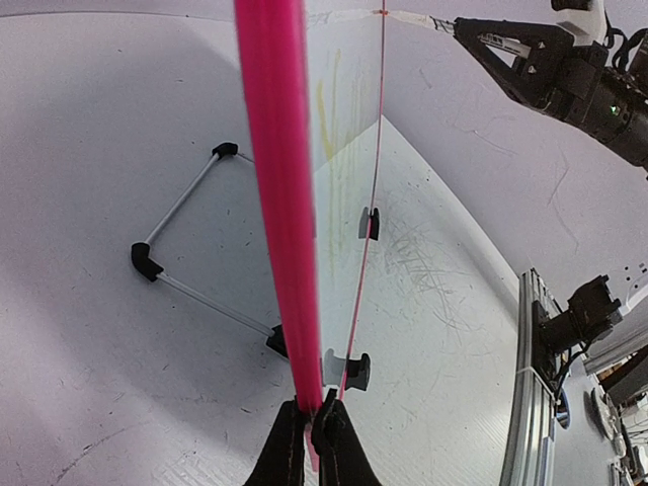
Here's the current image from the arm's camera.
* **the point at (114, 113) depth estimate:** 241 millimetres
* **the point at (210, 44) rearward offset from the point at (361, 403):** 178 millimetres
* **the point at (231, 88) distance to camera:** 368 millimetres
